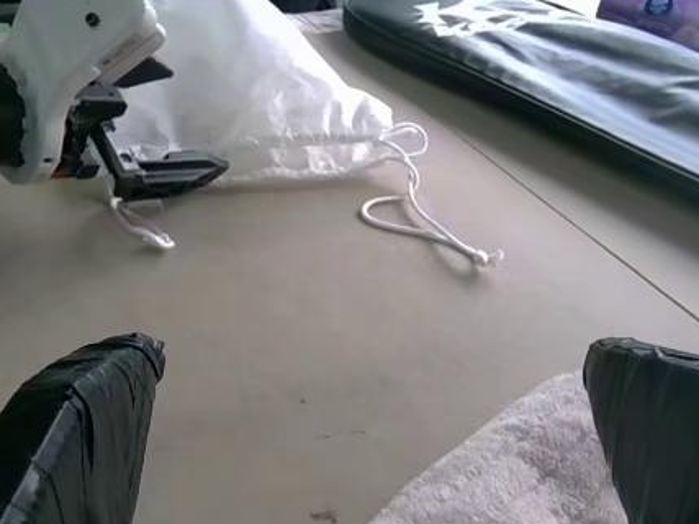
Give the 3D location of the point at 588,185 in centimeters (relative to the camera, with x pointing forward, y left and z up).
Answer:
(42.1, -15.2, 4.8)

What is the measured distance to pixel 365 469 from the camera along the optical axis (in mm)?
232

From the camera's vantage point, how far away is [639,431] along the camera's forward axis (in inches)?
3.46

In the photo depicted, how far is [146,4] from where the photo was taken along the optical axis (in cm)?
27.1

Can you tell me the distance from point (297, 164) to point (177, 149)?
0.071 m

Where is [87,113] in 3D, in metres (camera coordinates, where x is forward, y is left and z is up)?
(0.299, 0.124, 0.070)

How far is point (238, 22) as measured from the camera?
417 mm

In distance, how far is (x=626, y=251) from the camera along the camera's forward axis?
0.363 meters

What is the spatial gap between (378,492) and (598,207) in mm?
252

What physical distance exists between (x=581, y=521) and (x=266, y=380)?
13.4 cm

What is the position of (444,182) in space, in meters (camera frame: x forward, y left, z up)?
(0.412, -0.059, 0.049)

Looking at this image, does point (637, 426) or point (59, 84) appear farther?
point (59, 84)

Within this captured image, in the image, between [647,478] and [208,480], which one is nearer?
[647,478]

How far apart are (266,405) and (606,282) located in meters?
0.192

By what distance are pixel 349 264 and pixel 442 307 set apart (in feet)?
0.180

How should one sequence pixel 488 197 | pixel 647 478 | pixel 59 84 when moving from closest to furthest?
1. pixel 647 478
2. pixel 59 84
3. pixel 488 197

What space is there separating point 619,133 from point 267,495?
1.066ft

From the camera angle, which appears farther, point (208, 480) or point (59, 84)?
point (59, 84)

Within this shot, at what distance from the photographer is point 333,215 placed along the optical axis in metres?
0.372

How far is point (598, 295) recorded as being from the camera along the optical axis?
1.075 ft

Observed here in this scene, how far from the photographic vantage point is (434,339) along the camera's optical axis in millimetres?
291

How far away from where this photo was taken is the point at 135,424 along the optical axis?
0.290 feet

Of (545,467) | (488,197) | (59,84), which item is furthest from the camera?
(488,197)
